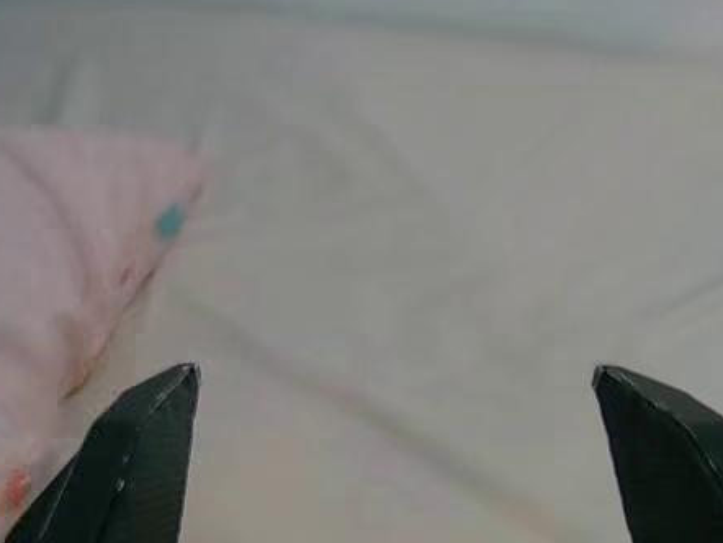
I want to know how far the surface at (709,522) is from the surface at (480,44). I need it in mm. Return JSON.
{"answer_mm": 807}

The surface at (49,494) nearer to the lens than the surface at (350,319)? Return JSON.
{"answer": true}

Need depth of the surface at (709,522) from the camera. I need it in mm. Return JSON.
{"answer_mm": 78}

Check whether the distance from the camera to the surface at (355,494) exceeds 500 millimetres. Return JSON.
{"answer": false}

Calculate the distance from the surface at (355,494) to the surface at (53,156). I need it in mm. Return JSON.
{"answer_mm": 292}

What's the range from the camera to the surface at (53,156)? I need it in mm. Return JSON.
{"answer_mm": 438}

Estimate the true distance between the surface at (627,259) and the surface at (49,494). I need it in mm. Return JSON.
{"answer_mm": 534}

